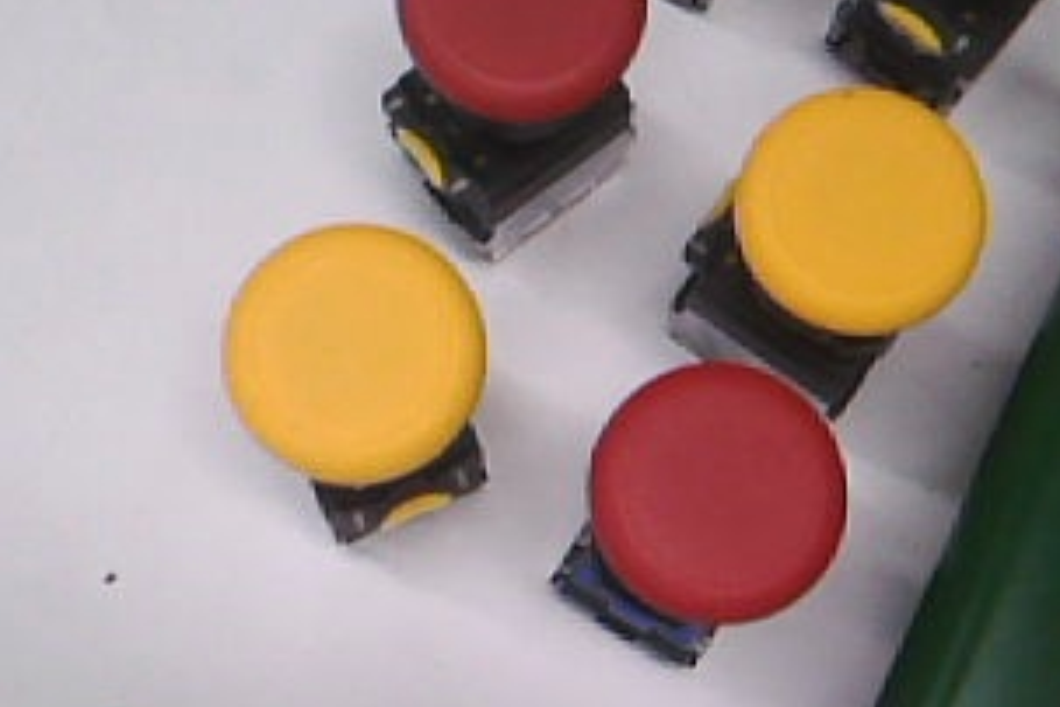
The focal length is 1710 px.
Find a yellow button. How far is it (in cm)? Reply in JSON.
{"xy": [358, 330], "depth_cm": 25.0}
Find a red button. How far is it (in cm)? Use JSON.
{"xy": [715, 488], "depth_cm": 24.9}
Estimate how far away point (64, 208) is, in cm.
32.8
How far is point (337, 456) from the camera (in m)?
0.25
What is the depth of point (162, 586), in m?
0.32
